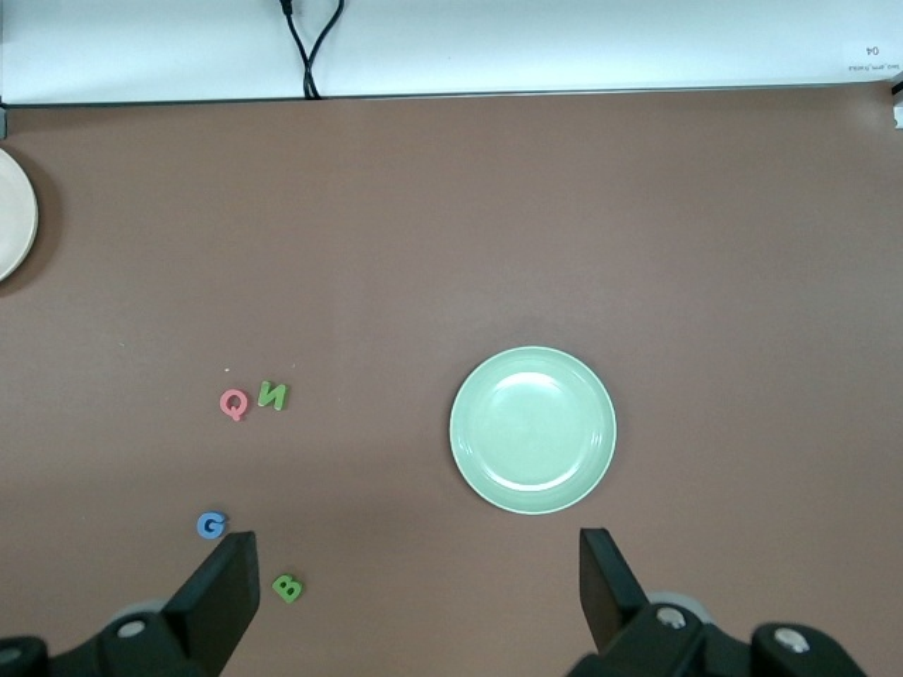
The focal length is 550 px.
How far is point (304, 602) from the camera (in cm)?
65.3
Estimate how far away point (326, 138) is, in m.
0.692
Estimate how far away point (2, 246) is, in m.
0.666
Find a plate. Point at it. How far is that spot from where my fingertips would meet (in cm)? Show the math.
Where the fingertips would meet: pixel (418, 539), depth ≈ 16.4 cm
Plate: pixel (534, 429), depth ≈ 66.6 cm
Forward = object depth − fingertip depth = 66.6 − 16.4 = 50.2 cm
Right of the fingertips ≈ 10.7 cm
Down from the fingertips ≈ 4.8 cm
Straight-line distance = √(forward² + right² + down²) = √(50.2² + 10.7² + 4.8²) = 51.6 cm
